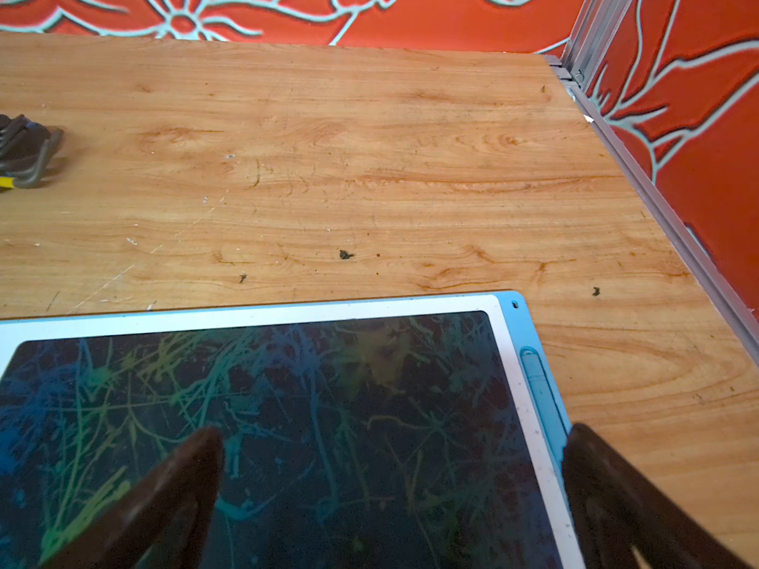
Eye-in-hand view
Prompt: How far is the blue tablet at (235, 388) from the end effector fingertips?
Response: 102 millimetres

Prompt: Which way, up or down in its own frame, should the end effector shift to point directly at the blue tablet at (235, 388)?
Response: down

